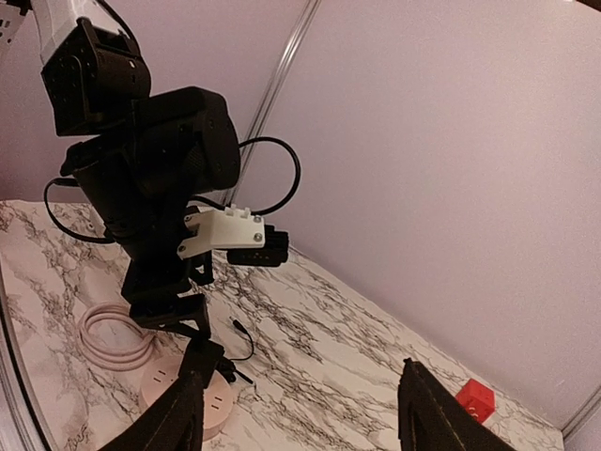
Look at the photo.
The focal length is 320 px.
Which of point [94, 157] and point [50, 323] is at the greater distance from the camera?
Point [50, 323].

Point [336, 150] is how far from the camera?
Approximately 33.4 in.

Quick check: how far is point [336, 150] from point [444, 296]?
Approximately 18.2 in.

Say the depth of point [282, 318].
Approximately 21.8 in.

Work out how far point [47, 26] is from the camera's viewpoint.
Approximately 7.1 in.

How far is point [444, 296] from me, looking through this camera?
Approximately 27.0 in.

